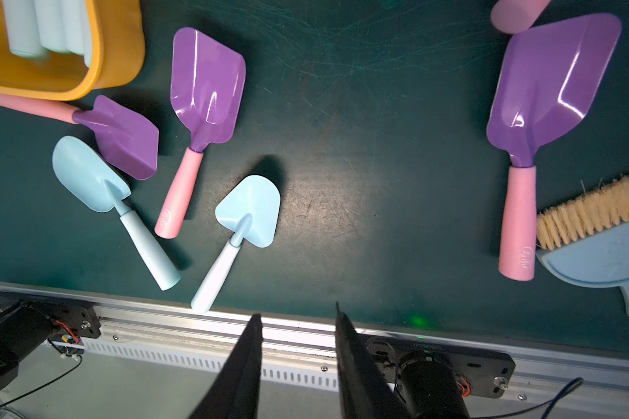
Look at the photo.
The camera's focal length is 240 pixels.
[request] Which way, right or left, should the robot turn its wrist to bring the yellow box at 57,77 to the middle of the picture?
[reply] left
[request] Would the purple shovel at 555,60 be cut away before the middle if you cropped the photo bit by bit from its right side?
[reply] yes
